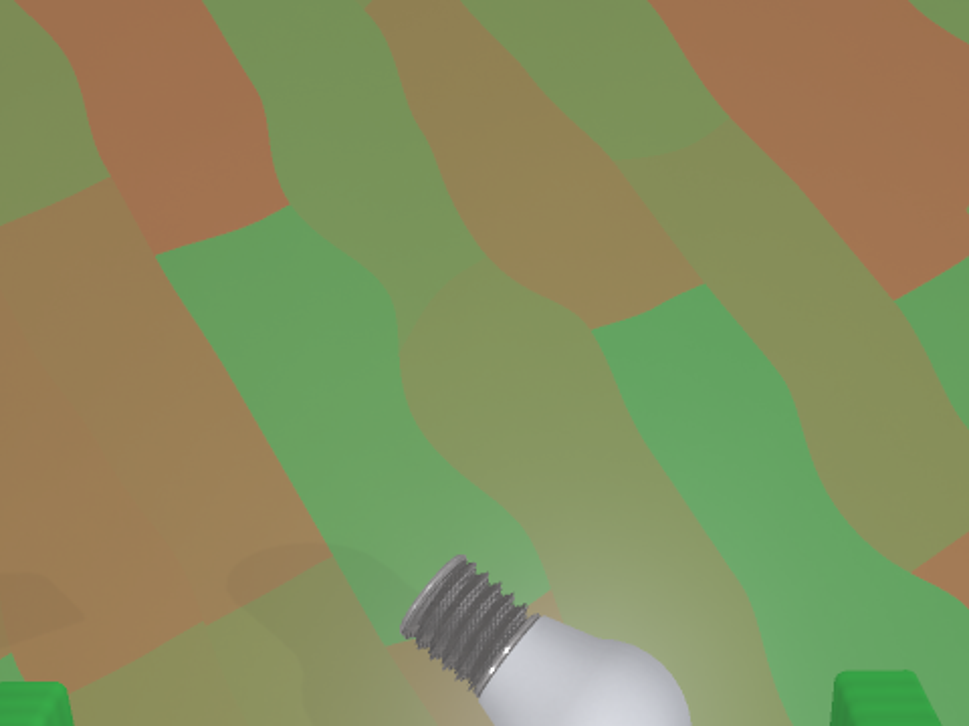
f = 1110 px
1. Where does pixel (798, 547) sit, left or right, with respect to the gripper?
Hmm, right.
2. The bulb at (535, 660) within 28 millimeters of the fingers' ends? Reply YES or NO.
NO
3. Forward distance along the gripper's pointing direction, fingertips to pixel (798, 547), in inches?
Still 3.0 inches.
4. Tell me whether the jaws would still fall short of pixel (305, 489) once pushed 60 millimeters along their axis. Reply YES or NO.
YES
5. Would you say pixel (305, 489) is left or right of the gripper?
left
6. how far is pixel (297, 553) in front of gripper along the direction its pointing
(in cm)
Something like 7.5 centimeters.
